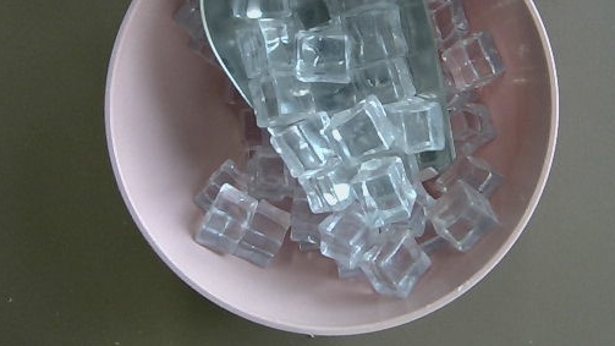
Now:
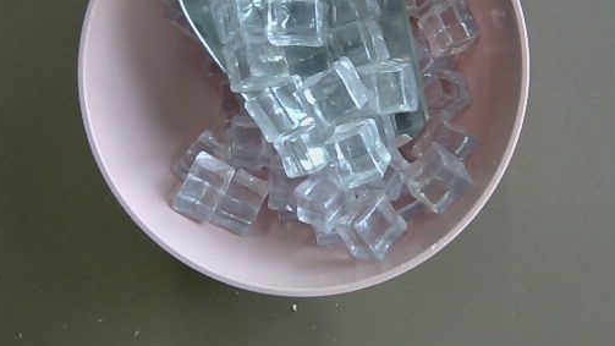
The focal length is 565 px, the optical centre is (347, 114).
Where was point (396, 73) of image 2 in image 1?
[424, 113]
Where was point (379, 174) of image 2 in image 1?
[405, 212]
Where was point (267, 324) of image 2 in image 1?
out of view
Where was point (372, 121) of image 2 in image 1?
[398, 159]
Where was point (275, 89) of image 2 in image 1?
[302, 125]
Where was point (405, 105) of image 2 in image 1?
[431, 143]
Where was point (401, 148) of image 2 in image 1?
[425, 183]
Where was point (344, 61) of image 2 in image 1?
[372, 100]
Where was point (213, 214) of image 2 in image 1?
[236, 247]
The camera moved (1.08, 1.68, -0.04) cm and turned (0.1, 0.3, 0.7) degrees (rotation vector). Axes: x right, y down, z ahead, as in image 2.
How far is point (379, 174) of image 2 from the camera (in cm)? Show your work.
Same point in image 1: (405, 212)
Lens distortion: small
With the camera's turn undone = (405, 212) rotated by (-0.1, -0.3, -0.7) degrees = (403, 212)
Disparity in y = 212 − 174 = 38 px
Pixels from centre = 212 − 114 = 98 px
Depth = (focal length × move down − pixels from centre × move ahead) ÷ disparity = (565 × 1.68 − 98 × (-0.04)) ÷ 38 = (949.2 − (-3.92)) ÷ 38 = 953.12 ÷ 38 = 25.1 cm
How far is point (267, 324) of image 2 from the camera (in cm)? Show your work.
Same point in image 1: out of view, so can't triangulate
Estimated depth ≈ 34.2 cm
